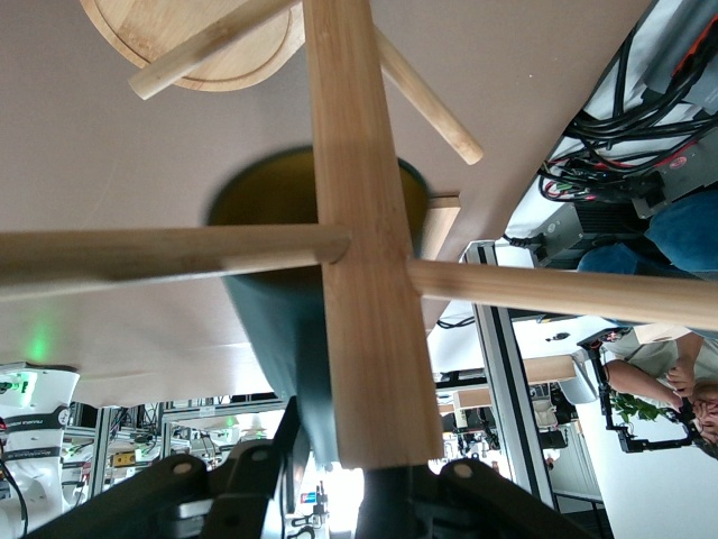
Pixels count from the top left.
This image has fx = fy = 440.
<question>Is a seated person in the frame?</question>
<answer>Yes</answer>
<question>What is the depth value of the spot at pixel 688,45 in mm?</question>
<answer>Its depth is about 349 millimetres.</answer>
